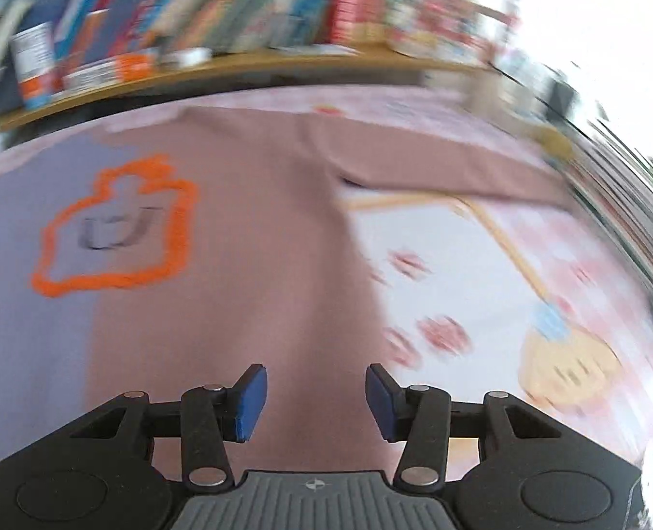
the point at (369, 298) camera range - 22.2 centimeters.
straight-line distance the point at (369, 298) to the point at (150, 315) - 13.6 centimeters.
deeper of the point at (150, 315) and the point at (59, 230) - The point at (59, 230).
